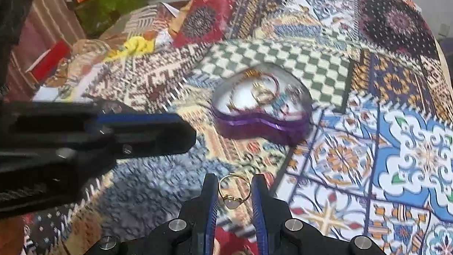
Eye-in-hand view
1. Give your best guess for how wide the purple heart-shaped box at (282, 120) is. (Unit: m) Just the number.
0.10
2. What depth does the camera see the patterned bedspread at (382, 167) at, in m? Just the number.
0.18
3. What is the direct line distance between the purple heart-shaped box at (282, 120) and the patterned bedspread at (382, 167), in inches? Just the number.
4
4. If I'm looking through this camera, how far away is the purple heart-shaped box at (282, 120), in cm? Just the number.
20
